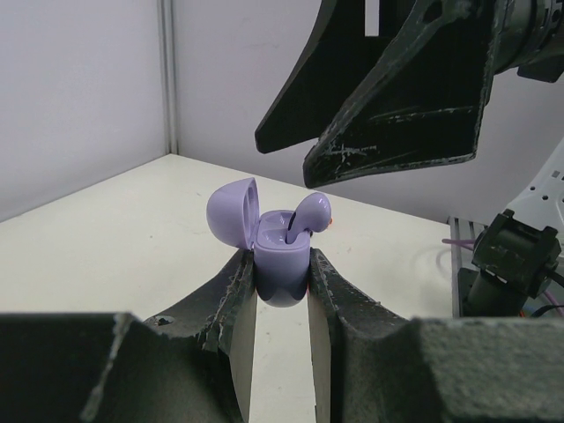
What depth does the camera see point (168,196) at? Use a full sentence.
The distance between the lens and point (168,196) is 27.7 inches.
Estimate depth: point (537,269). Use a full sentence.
The camera sees point (537,269) at a depth of 15.2 inches.
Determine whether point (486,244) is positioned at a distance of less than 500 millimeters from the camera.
yes
